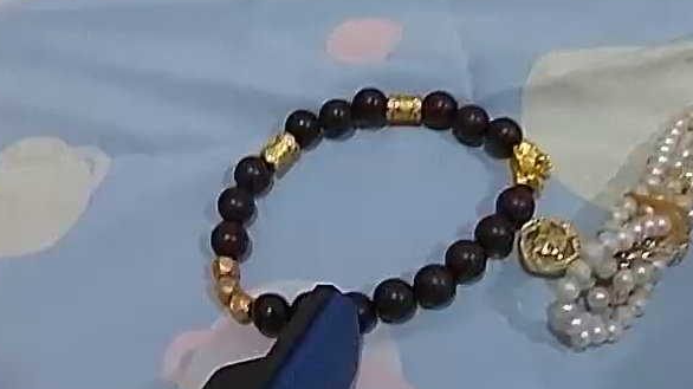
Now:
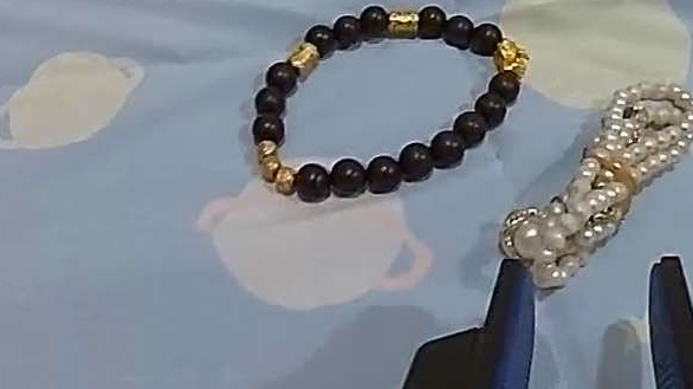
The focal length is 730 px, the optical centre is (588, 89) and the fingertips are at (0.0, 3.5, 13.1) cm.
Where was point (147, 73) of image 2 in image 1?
[112, 166]
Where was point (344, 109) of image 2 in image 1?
[329, 217]
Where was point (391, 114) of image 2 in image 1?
[386, 226]
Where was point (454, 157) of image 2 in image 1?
[443, 295]
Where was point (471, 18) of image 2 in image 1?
[485, 107]
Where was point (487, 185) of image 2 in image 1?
[493, 333]
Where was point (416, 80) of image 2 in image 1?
[418, 183]
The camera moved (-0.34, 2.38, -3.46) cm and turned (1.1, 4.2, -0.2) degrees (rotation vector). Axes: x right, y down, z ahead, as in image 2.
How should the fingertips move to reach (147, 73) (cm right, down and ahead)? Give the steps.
In image 1: (112, 166)
Lens distortion: too large to triangulate
Estimated depth ≈ 16.4 cm
Right of the camera ≈ -11.4 cm
Down from the camera ≈ -0.4 cm
From the fingertips = (right, down, depth) - fingertips = (-11.4, -0.4, 16.4) - (0.0, 3.5, 13.1) = (-11.4, -3.9, 3.3) cm
Between the fingers? no
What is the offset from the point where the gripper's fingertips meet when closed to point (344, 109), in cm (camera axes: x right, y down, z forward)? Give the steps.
In image 1: (329, 217)
Lens distortion: large, but it mostly cancels out here
Corrected for the turn = (329, 217) rotated by (-1.1, -4.2, 0.2) degrees = (265, 234)
Parallax in y = 234 - 109 = 125 px
Pixels from centre = 234 - 89 = 145 px
Depth = (focal length * move down - pixels from centre * move ahead) / parallax = (730 * 2.38 - 145 * (-3.46)) / 125 = (1737.4 - (-501.7)) / 125 = 2239.1 / 125 = 17.9 cm
Right of the camera ≈ -6.2 cm
Down from the camera ≈ 0.5 cm
From the fingertips = (right, down, depth) - fingertips = (-6.2, 0.5, 17.9) - (0.0, 3.5, 13.1) = (-6.2, -3.0, 4.8) cm
Between the fingers? no
